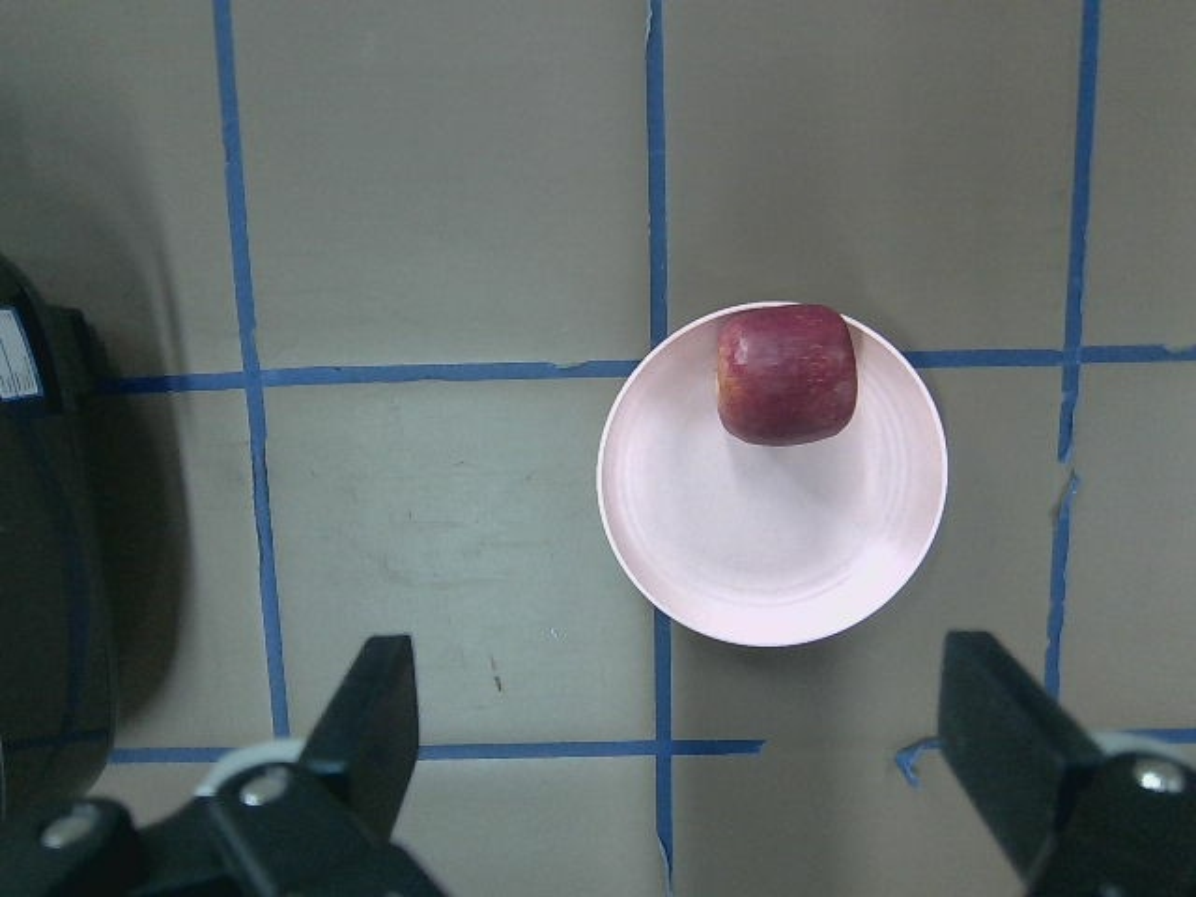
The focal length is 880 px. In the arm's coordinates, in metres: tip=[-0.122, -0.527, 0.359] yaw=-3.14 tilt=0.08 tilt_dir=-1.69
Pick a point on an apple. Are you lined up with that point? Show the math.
Apple: at (787, 355)
Going straight down, the gripper lands at: (641, 438)
Offset right in the picture ≈ 0.072 m
Offset up in the picture ≈ 0.048 m
Picture right, in the arm's axes = (cos(yaw), sin(yaw)) = (cos(-3.14), sin(-3.14)) = (-1.000, -0.002)
Picture up, in the arm's axes = (-sin(yaw), cos(yaw)) = (0.002, -1.000)
Move = offset right * picture right + offset up * picture up = 0.072 * (-1.000, -0.002) + 0.048 * (0.002, -1.000) = (-0.072, -0.048) m
Goal = tip + move = (-0.122, -0.527) + (-0.072, -0.048) = (-0.194, -0.575) m
Distance to move = sqrt((-0.072)^2 + (-0.048)^2) = 0.087 m
Lined up (within 0.02 m)? 0.087 >= 0.02, so no
